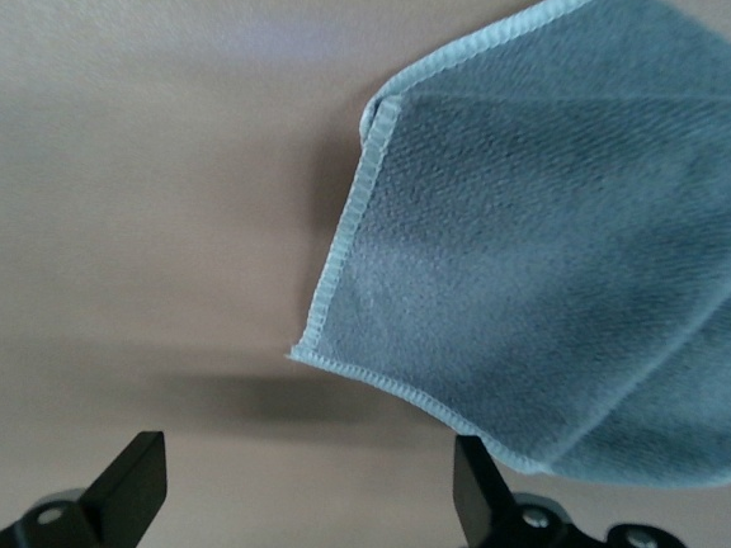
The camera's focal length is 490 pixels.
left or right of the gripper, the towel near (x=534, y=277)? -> right
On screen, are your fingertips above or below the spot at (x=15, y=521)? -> above
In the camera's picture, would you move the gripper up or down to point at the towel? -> up
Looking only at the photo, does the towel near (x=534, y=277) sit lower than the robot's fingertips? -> no
